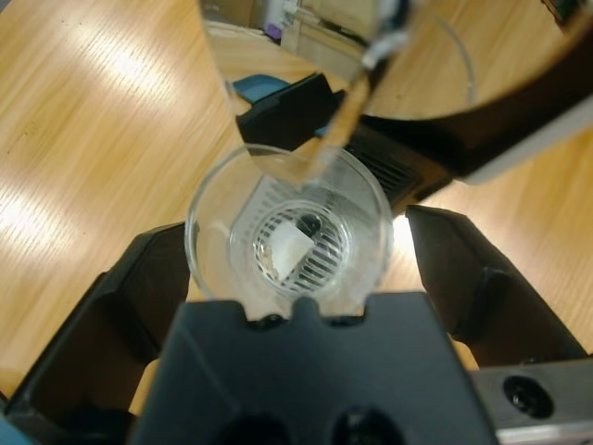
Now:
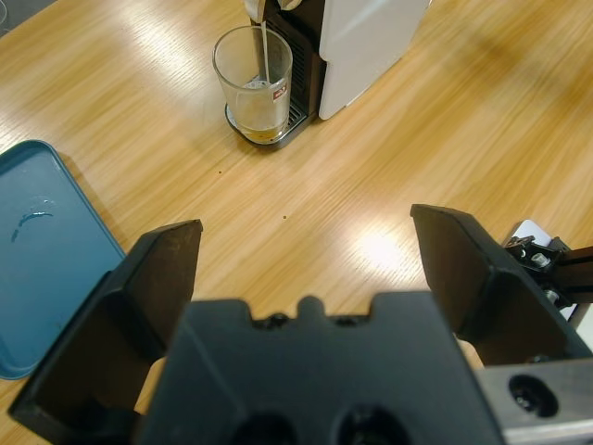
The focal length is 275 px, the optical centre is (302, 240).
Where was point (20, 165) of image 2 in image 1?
out of view
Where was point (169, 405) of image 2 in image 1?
on the gripper
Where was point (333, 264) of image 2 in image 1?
out of view
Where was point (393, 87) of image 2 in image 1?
hidden
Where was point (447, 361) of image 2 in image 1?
on the gripper
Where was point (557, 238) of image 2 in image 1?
out of view
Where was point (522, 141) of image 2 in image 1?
out of view
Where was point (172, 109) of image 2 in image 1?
hidden
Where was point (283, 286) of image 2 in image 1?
out of view
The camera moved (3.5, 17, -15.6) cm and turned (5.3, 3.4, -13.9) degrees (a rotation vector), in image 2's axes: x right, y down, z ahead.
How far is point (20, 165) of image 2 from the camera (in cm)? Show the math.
Same point in image 1: out of view, so can't triangulate
Depth by eye: about 32.0 cm
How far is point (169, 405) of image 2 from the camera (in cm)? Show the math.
Same point in image 1: it moves with the camera, so can't triangulate
Depth by eye: about 4.2 cm
